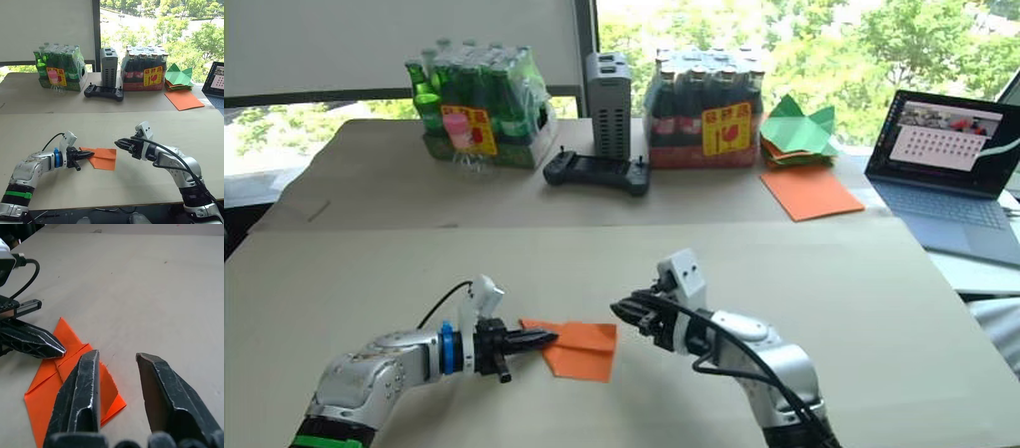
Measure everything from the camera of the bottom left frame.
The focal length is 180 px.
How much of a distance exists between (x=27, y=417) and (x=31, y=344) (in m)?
0.065

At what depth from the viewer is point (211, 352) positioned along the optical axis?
0.486ft

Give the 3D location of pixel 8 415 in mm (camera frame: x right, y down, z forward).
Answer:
(-95, 73, 163)

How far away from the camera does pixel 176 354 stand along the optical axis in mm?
155

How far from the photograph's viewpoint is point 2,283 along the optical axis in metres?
0.185

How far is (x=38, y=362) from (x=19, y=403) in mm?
44

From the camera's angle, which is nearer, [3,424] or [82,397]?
[82,397]

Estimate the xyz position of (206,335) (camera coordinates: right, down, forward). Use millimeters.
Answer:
(82, -1, 159)

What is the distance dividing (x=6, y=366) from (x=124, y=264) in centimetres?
21.5

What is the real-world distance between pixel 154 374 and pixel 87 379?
2.7 centimetres

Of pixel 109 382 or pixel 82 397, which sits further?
pixel 109 382

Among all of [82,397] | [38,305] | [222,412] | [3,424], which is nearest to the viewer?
[82,397]

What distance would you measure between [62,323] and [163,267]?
15.3 centimetres

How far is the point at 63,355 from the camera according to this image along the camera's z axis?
0.597 ft

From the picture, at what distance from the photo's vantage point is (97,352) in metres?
0.098

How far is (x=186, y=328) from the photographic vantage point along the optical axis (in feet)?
0.561

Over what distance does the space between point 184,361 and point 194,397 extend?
90 mm

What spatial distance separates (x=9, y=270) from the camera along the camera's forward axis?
182 millimetres

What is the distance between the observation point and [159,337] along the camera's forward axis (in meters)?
0.172

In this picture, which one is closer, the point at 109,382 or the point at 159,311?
the point at 109,382

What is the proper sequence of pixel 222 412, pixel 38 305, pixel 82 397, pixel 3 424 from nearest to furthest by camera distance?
pixel 82 397
pixel 222 412
pixel 3 424
pixel 38 305

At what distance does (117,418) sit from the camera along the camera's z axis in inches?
5.17

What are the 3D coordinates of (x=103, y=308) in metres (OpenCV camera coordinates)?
(-0.011, -0.034, 0.224)
